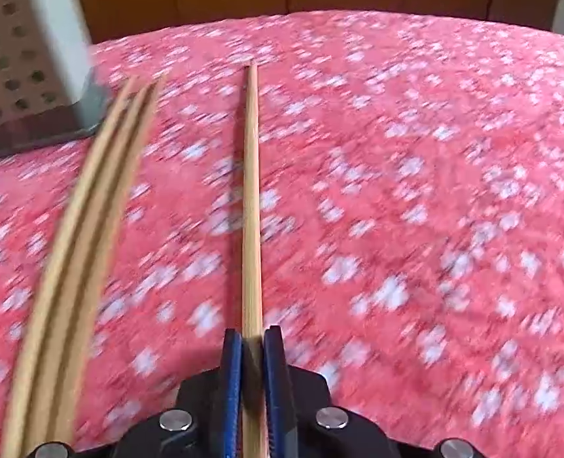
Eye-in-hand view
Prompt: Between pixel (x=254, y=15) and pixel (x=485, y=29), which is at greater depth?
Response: Pixel (x=254, y=15) sits farther back.

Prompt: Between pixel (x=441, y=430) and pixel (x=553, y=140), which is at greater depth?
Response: Pixel (x=553, y=140) sits farther back.

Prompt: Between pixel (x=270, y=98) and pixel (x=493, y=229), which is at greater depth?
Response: Pixel (x=270, y=98) sits farther back.

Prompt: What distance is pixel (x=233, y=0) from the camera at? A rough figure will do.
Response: Roughly 1186 mm from the viewpoint.

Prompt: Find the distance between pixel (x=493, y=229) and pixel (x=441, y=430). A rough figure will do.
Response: Straight line: 88 mm.

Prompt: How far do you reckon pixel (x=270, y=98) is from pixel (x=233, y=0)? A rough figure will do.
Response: About 1194 mm, straight-line.

